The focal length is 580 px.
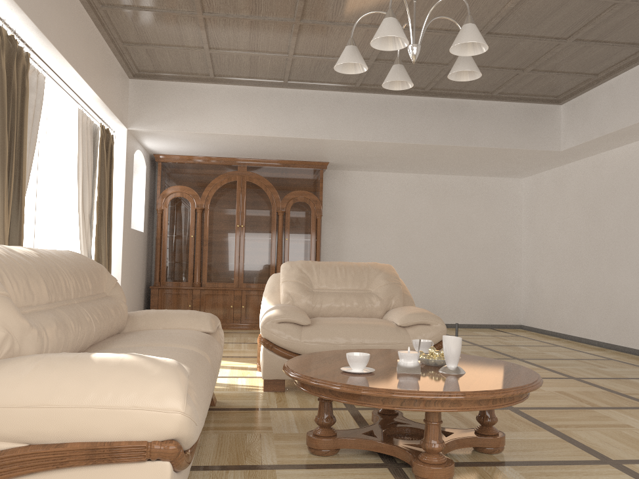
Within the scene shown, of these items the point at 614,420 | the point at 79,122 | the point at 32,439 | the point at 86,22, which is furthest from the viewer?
the point at 79,122

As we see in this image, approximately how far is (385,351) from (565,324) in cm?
532

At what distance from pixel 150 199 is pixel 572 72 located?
212 inches

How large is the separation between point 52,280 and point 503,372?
1950 mm

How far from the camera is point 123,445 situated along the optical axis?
1546mm

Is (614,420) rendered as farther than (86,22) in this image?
No

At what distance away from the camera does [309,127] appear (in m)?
6.58

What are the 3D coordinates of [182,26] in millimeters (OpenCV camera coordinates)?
(-1185, -1846, 5057)

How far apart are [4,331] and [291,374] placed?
1150 millimetres

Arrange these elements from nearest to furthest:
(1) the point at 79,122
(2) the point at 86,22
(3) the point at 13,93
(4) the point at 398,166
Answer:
(3) the point at 13,93 < (2) the point at 86,22 < (1) the point at 79,122 < (4) the point at 398,166

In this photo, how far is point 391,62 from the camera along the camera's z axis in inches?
227

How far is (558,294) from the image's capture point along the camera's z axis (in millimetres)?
7834

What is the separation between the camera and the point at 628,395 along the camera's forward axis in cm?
409

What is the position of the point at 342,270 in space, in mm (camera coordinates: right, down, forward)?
(185, 248, 4670)

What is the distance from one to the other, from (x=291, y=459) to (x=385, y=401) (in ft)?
1.97

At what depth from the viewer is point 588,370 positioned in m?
5.13

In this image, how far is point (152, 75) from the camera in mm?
6305

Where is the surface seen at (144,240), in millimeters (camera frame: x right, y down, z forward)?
(-2277, 17, 7588)

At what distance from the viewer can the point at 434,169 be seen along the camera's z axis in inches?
331

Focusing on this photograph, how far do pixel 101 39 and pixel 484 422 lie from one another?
4.50m

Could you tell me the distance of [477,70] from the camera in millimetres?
2835

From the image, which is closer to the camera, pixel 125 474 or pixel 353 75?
pixel 125 474

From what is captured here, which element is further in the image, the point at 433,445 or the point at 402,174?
the point at 402,174
